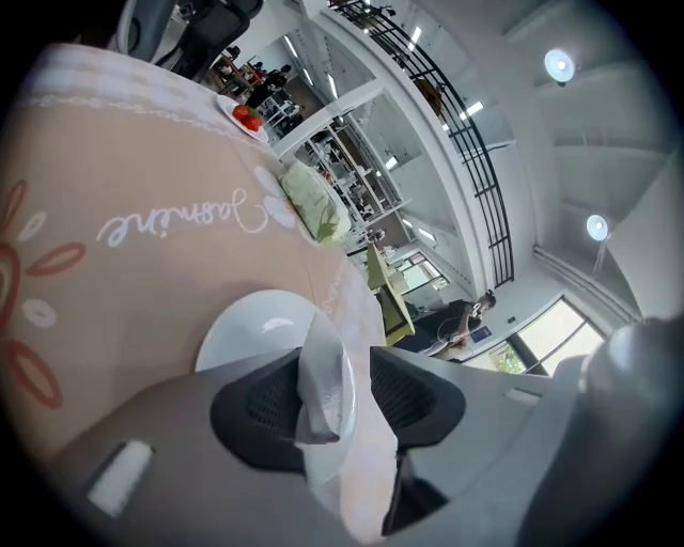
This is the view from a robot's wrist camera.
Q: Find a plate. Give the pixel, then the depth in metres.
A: <251, 326>, 0.10 m
